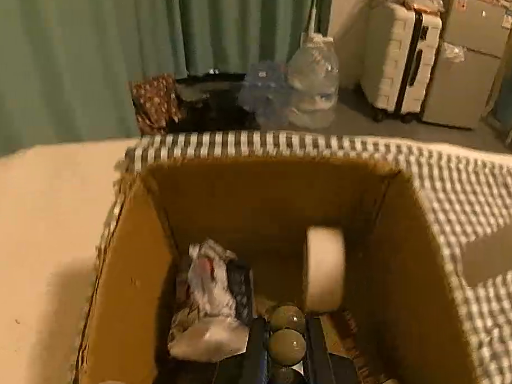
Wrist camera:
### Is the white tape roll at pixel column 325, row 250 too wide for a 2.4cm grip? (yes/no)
yes

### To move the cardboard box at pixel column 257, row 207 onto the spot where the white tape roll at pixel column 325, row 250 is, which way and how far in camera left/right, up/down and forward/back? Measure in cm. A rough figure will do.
6cm to the right, 4cm down and 1cm back

